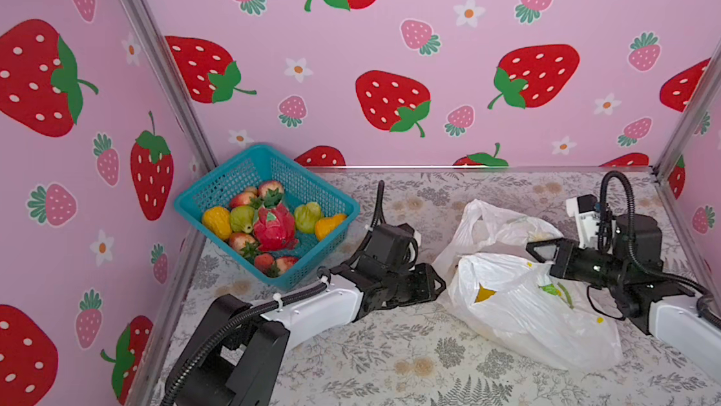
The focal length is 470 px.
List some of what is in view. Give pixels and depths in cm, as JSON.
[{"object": "small red fake strawberry", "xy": [246, 244], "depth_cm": 102.4}, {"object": "red fake apple", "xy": [241, 200], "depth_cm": 111.0}, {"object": "yellow fake lemon", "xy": [218, 218], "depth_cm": 106.7}]
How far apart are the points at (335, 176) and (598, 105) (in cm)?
67.4
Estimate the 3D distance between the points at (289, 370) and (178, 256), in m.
0.43
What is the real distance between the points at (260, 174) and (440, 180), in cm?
45.5
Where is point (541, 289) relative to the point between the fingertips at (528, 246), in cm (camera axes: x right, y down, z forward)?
0.8, 6.9, -6.3
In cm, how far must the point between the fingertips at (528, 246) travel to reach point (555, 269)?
9.7
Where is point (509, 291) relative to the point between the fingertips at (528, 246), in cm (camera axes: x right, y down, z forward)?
-5.3, 6.7, -9.0
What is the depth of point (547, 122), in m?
1.17
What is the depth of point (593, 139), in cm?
120.8
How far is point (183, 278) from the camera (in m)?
1.08
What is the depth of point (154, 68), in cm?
99.6
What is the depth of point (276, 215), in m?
1.02
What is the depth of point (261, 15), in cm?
95.5
